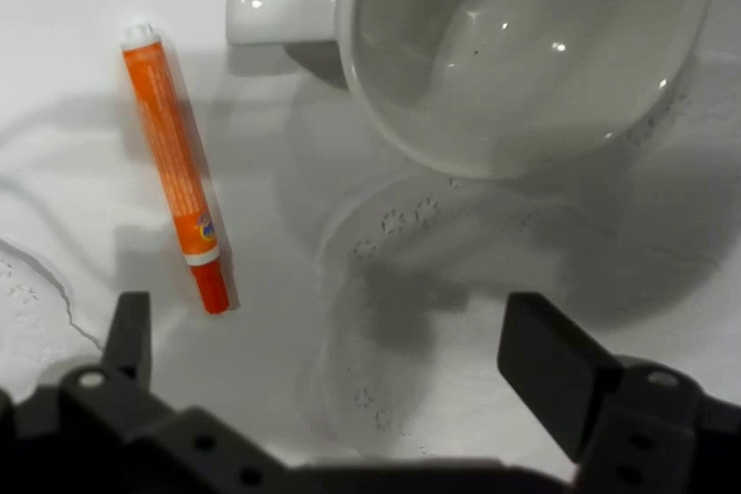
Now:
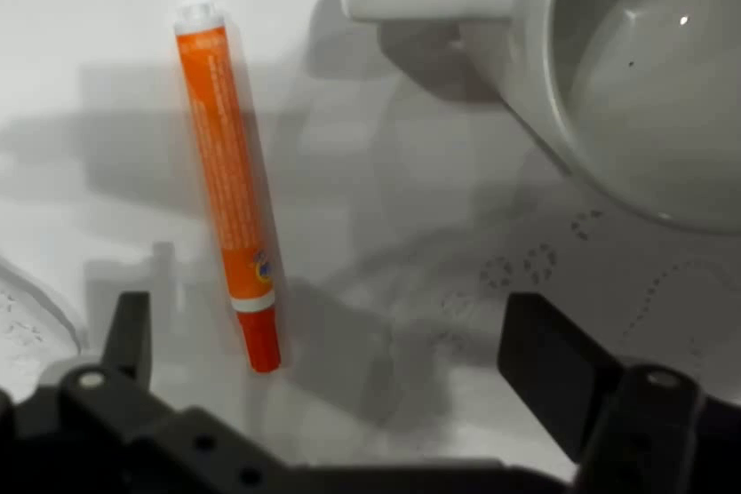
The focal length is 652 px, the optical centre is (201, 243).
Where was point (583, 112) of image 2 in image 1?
[439, 92]
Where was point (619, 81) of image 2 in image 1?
[466, 66]
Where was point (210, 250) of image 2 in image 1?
[163, 217]
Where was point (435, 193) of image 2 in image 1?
[339, 161]
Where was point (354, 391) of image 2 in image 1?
[292, 325]
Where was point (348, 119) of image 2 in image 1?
[264, 107]
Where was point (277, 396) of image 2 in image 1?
[225, 333]
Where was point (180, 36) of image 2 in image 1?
[125, 52]
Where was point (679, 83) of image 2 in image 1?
[507, 67]
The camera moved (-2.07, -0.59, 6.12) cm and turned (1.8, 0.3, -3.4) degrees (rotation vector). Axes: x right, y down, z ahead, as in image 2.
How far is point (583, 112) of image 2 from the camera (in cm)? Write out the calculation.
In image 1: (439, 92)
Lens distortion: small
Corrected for the turn = (439, 92) rotated by (-1.8, -0.3, 3.4) degrees = (441, 128)
Shift in x = 441 - 583 = -142 px
Pixels from centre = 441 - 201 = 240 px
Depth = (focal length · move right - pixels from centre · move ahead) / shift = (652 · (-2.07) - 240 · 6.12) / (-142) = (-1349.64 - 1468.8) / (-142) = -2818.44 / (-142) = 19.8 cm
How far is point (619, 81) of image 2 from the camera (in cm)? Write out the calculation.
In image 1: (466, 66)
Lens distortion: small
Corrected for the turn = (466, 66) rotated by (-1.8, -0.3, 3.4) degrees = (469, 104)
Shift in x = 469 - 619 = -150 px
Pixels from centre = 469 - 201 = 268 px
Depth = (focal length · move right - pixels from centre · move ahead) / shift = (652 · (-2.07) - 268 · 6.12) / (-150) = (-1349.64 - 1640.16) / (-150) = -2989.8 / (-150) = 19.9 cm
